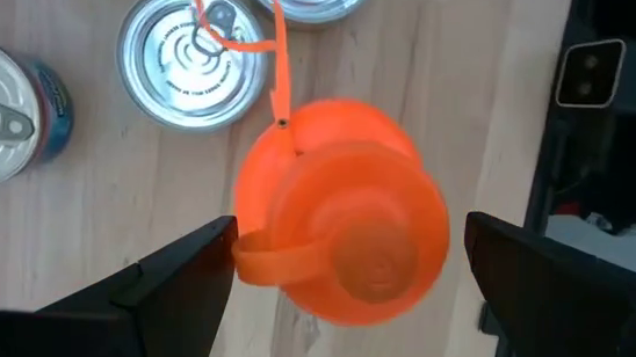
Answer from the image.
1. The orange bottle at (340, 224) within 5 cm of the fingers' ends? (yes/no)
Yes
